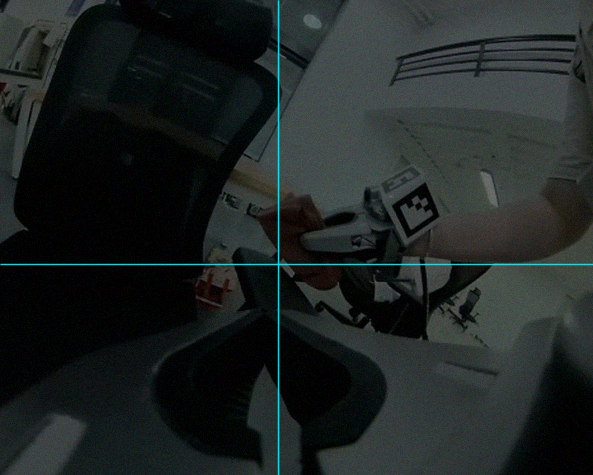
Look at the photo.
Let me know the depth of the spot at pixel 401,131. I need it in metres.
3.20 m
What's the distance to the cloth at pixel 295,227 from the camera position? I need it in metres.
0.29 m
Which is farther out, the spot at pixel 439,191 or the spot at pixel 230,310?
the spot at pixel 439,191
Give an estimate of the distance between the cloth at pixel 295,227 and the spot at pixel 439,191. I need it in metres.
5.58 m
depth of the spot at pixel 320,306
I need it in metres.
1.49 m
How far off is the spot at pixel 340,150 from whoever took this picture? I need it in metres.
2.97 m
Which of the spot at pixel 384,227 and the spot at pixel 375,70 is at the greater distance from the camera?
the spot at pixel 375,70
